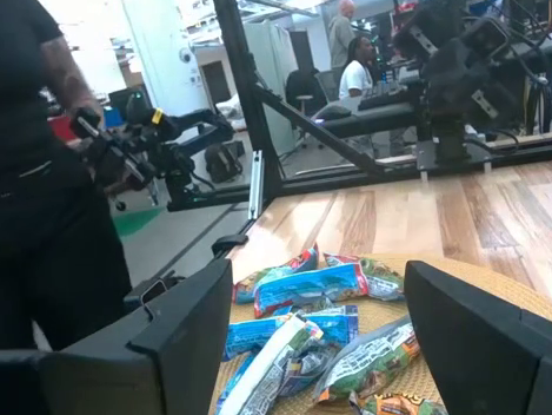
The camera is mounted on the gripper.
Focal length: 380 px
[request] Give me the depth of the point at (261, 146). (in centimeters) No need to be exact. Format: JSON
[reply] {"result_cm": 79}
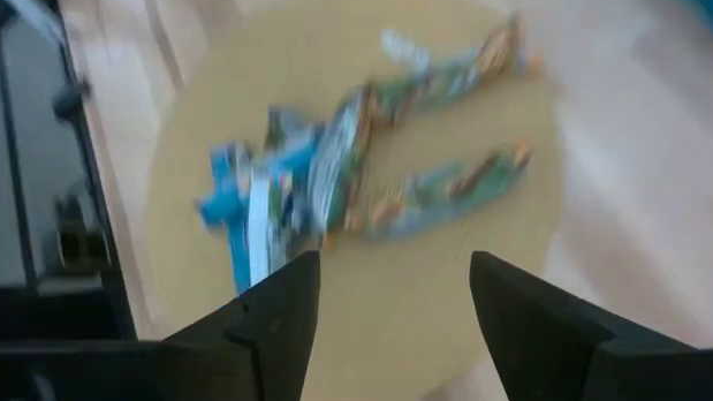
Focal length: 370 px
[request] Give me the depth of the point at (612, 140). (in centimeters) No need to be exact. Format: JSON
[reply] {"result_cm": 24}
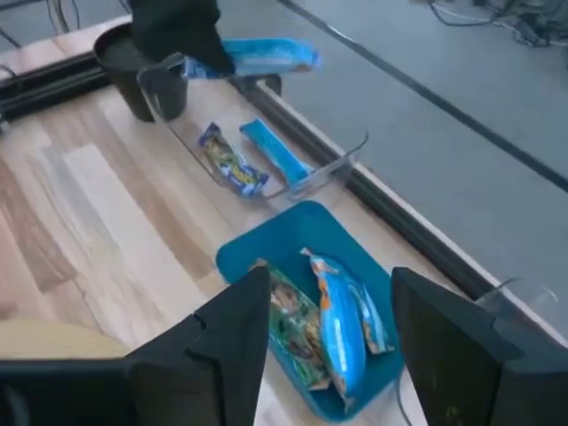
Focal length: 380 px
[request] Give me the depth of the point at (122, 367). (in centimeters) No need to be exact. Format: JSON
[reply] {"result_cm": 4}
